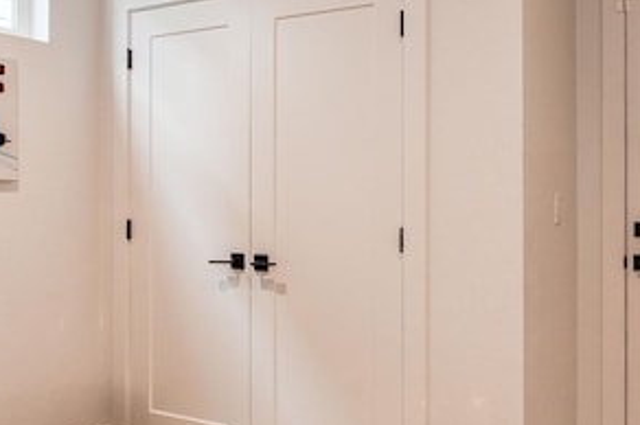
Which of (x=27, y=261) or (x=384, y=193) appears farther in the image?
(x=27, y=261)

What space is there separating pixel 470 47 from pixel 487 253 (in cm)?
74

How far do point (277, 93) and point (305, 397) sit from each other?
1251mm

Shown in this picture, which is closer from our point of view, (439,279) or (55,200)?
(439,279)

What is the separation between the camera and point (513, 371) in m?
2.32

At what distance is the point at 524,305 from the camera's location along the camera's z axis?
2306 mm

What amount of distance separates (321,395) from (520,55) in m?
1.54

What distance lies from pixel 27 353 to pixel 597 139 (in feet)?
8.70

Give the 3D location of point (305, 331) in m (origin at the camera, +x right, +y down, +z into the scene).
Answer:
(-0.04, 0.48, 2.85)

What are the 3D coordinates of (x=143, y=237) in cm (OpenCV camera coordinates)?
(-80, 11, 339)

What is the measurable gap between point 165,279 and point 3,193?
2.46 feet

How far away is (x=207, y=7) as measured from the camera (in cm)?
310

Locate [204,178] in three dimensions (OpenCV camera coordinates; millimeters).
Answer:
(-486, -154, 3144)

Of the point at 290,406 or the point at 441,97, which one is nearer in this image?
the point at 441,97

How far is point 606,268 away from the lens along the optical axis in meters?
2.86

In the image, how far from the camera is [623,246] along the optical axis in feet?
9.24

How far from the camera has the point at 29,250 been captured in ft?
10.7

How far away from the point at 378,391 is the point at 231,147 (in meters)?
1.20

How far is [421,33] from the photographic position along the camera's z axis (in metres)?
2.46

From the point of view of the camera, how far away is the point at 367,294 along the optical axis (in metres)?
2.68

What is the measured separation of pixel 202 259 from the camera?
3.17 meters
